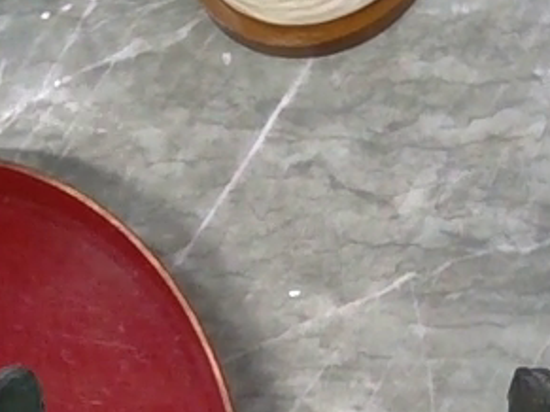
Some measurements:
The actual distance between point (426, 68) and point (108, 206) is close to 0.144 m.
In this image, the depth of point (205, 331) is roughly 0.296 m.
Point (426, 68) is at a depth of 0.335 m.
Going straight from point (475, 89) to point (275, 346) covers 0.129 m.
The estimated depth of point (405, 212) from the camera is 0.320 m.
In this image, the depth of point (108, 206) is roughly 0.353 m.
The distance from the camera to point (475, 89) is 0.327 m.
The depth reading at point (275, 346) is 0.317 m.
